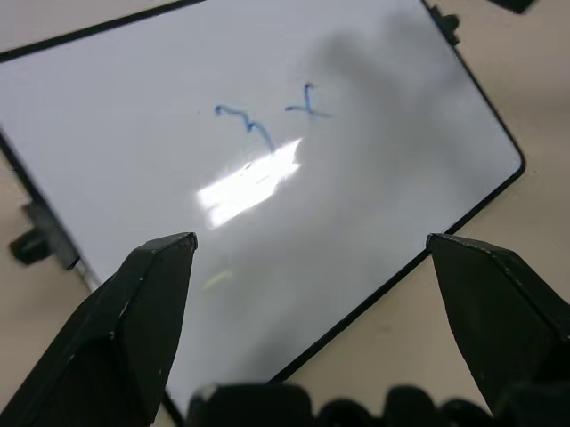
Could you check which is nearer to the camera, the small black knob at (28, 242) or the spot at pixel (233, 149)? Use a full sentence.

The small black knob at (28, 242) and the spot at pixel (233, 149) differ in depth, and the closer of them is the small black knob at (28, 242).

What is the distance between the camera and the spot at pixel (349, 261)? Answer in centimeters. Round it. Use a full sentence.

The spot at pixel (349, 261) is at a depth of 20 cm.

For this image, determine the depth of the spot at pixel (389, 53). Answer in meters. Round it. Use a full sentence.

Seen from the camera, the spot at pixel (389, 53) lies at a depth of 0.24 m.

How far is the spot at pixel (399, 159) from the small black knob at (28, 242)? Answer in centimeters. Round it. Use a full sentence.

distance from the spot at pixel (399, 159) to the small black knob at (28, 242) is roughly 20 cm

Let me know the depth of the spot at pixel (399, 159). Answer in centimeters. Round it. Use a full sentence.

The spot at pixel (399, 159) lies at roughly 22 cm from the camera.

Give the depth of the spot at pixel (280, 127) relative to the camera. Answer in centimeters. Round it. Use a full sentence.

The range from the camera to the spot at pixel (280, 127) is 20 cm.

